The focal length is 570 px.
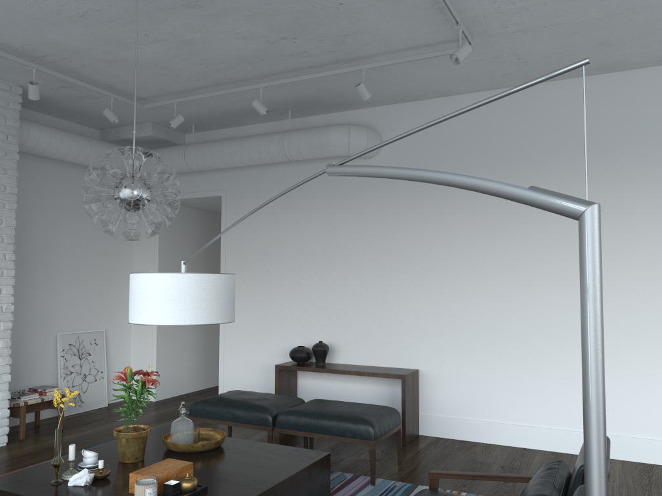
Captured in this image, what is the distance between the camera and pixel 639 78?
188 inches

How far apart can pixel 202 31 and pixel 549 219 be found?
3.25m

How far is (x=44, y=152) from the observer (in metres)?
5.66

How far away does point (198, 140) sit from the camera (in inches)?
269

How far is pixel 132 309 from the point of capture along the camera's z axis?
7.44ft

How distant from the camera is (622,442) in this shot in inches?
184

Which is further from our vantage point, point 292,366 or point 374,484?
point 292,366

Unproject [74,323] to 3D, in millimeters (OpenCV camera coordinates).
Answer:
(-2860, 838, 6381)

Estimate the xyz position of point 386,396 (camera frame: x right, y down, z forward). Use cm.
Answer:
(55, 145, 560)

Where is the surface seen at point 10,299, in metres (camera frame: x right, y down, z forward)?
(-2.85, 0.46, 5.09)

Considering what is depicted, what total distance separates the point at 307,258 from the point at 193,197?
5.66 feet

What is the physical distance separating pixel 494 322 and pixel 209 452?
2857 mm

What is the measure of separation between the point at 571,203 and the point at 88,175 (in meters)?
2.93

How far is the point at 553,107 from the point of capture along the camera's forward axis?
5061 millimetres

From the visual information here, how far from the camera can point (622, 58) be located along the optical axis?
4.56 m

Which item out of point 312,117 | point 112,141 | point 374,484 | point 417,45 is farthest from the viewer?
point 112,141

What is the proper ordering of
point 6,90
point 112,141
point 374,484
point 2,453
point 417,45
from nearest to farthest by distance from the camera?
point 374,484 < point 417,45 < point 2,453 < point 6,90 < point 112,141

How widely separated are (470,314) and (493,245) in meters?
0.67

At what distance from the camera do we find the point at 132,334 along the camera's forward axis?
23.4 ft

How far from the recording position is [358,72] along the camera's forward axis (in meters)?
4.87

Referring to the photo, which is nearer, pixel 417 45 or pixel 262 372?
pixel 417 45

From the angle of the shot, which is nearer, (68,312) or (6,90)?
(6,90)

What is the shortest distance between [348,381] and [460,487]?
1939mm
